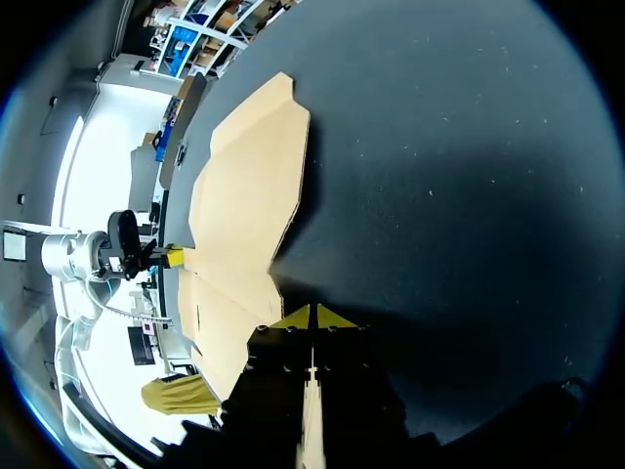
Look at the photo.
Q: What is the depth value of the spot at (304,294)?
(a) 11.4 centimeters
(b) 115.0 centimeters
(c) 24.7 centimeters
(d) 53.3 centimeters
A: a
Q: What is the depth value of the spot at (217,282)?
(a) 43.5 centimeters
(b) 20.3 centimeters
(c) 9.5 centimeters
A: b
Q: What is the depth value of the spot at (283,307)?
(a) 12.5 centimeters
(b) 19.4 centimeters
A: a
Q: What is the depth value of the spot at (384,289)?
(a) 8.3 centimeters
(b) 2.4 centimeters
(c) 4.5 centimeters
A: a
Q: What is the depth value of the spot at (304,278)?
(a) 11.5 centimeters
(b) 17.6 centimeters
(c) 7.6 centimeters
A: a
Q: What is the depth value of the spot at (439,230)?
(a) 11.9 centimeters
(b) 6.9 centimeters
A: b
Q: how far is the spot at (304,278) from the spot at (235,197) in real life
(a) 11.1 centimeters
(b) 5.5 centimeters
A: a
